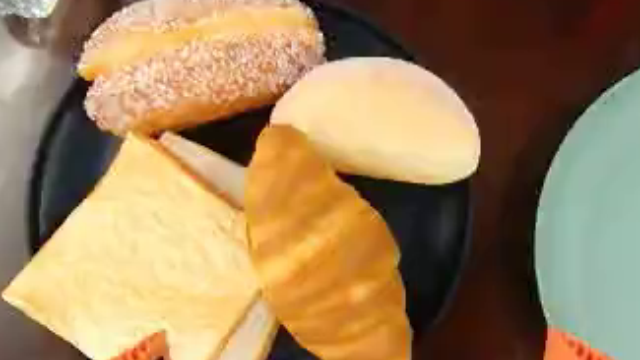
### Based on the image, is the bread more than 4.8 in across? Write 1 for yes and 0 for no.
0

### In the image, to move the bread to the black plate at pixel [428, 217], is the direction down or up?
Down.

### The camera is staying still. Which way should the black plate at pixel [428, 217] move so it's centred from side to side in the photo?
Left.

